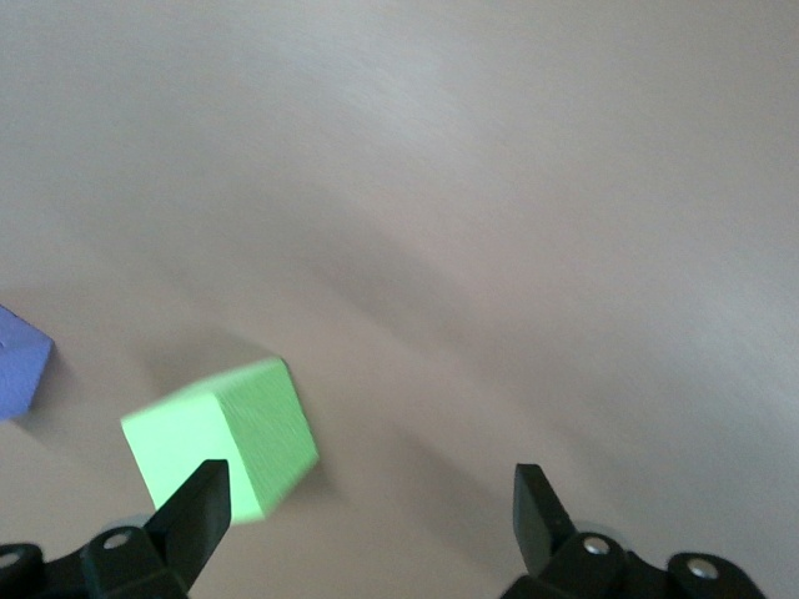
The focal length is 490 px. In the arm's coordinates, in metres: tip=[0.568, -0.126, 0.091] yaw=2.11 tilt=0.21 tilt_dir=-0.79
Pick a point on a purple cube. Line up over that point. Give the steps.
Purple cube: at (18, 366)
Going straight down, the gripper lands at: (420, 397)
Error right in the picture ≈ -0.241 m
Error up in the picture ≈ 0.014 m
Picture right, in the arm's axes = (cos(yaw), sin(yaw)) = (cos(2.11), sin(2.11)) = (-0.513, 0.858)
Picture up, in the arm's axes = (-sin(yaw), cos(yaw)) = (-0.858, -0.513)
Move = error right × picture right + error up × picture up = -0.241 × (-0.513, 0.858) + 0.014 × (-0.858, -0.513) = (0.112, -0.214) m
New position = tip + move = (0.568, -0.126) + (0.112, -0.214) = (0.680, -0.340) m
Length of the move = √(0.112² + (-0.214)²) = 0.242 m
Lined up to begin with (within 0.02 m)? 0.242 ≥ 0.02, so no
